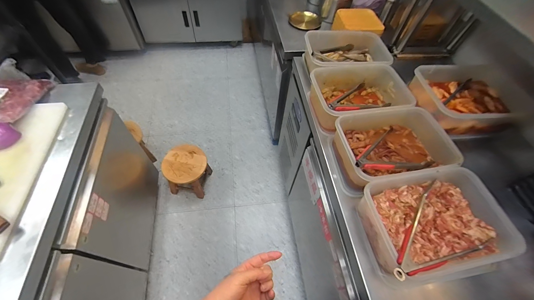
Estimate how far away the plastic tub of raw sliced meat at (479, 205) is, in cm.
53.9
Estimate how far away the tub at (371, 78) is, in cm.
78.6
